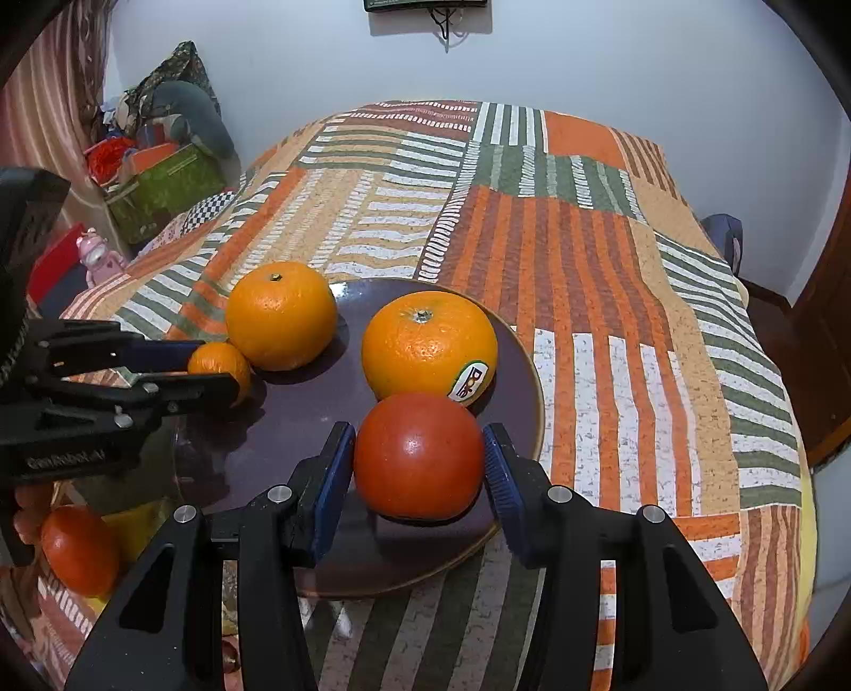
grip width for the red fruit at (418,447)	0.042 m.
the dark purple plate depth value	0.147 m.
the sticker range from camera	0.132 m.
